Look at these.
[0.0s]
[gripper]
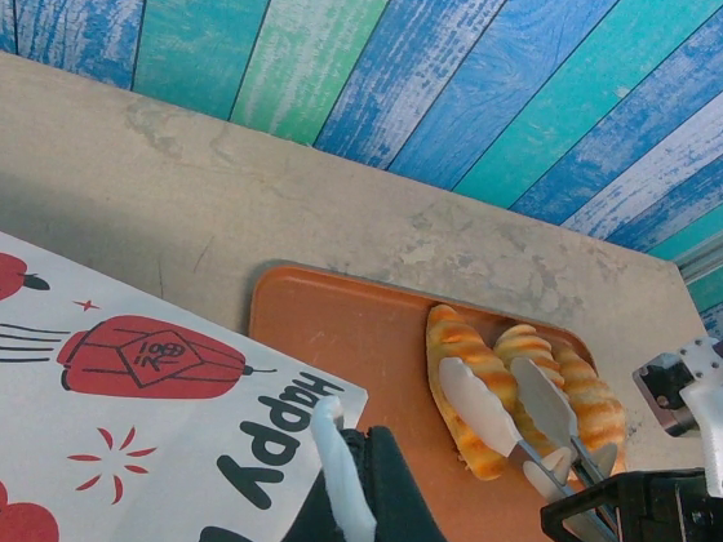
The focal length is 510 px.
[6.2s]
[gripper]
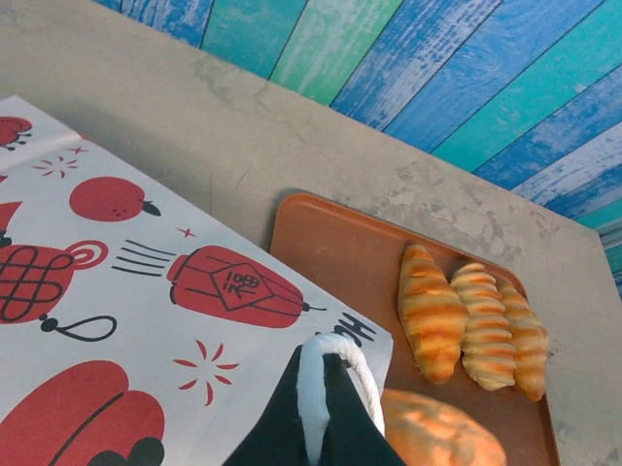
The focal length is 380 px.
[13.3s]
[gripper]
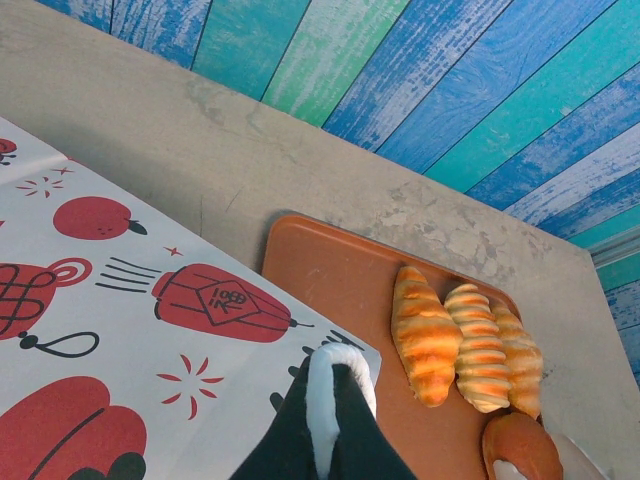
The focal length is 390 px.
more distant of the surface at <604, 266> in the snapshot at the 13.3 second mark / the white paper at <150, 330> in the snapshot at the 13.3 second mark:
surface at <604, 266> in the snapshot at the 13.3 second mark
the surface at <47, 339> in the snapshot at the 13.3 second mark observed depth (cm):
18
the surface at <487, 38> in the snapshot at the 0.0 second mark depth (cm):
48
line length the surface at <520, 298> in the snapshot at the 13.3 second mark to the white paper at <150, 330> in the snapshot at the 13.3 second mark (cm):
55
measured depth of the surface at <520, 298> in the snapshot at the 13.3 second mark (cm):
59
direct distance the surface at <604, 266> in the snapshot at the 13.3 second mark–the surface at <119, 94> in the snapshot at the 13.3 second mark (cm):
91
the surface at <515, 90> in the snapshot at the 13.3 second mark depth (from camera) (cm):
51
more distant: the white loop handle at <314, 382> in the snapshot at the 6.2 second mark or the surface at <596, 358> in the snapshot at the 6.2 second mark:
surface at <596, 358> in the snapshot at the 6.2 second mark
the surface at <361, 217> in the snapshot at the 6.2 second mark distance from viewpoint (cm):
45
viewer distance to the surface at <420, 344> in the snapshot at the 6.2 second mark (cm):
40
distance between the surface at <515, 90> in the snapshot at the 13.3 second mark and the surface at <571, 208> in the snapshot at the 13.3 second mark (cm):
31
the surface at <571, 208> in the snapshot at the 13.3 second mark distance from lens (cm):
70
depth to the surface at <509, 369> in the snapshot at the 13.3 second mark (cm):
44
